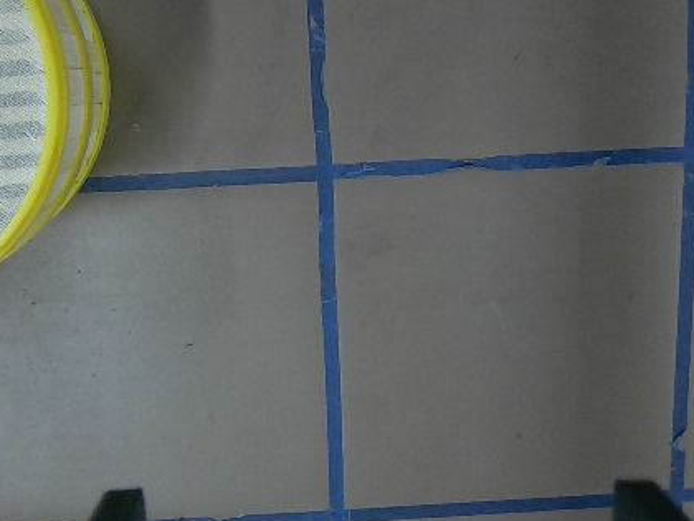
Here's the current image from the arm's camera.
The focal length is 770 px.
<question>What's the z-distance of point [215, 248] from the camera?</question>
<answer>about 49.5 cm</answer>
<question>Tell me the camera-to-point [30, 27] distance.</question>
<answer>about 39.1 cm</answer>
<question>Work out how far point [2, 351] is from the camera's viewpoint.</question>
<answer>about 50.1 cm</answer>
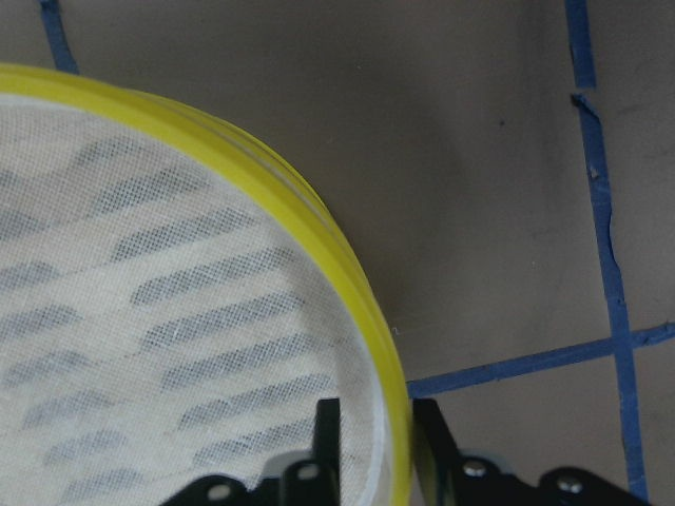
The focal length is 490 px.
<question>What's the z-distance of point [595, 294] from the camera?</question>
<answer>about 25.6 cm</answer>
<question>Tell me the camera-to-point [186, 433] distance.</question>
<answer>about 19.1 cm</answer>
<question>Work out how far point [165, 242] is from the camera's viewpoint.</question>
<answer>about 17.5 cm</answer>
